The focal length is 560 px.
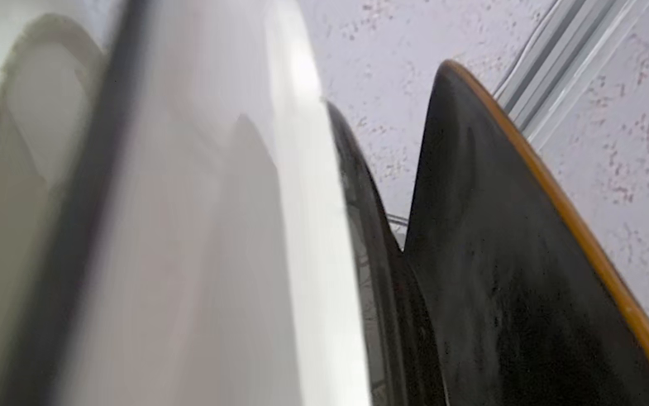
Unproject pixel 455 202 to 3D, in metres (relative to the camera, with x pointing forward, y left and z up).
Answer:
(0.219, -0.052, -0.001)

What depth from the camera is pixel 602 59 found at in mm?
459

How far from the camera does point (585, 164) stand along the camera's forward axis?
462 mm

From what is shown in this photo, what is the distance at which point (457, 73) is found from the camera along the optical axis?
0.690 feet

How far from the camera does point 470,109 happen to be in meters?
0.199

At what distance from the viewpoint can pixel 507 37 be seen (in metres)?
0.477

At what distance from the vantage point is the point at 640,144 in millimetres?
424

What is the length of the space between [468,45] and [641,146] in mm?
155

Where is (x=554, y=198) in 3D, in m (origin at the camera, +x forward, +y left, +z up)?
(0.151, -0.063, 0.001)

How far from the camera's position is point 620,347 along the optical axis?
0.123 metres

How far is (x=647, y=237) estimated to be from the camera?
0.408 meters

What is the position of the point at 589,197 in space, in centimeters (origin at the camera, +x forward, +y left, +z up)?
(45.4, -21.9, 0.3)

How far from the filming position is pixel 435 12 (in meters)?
0.441
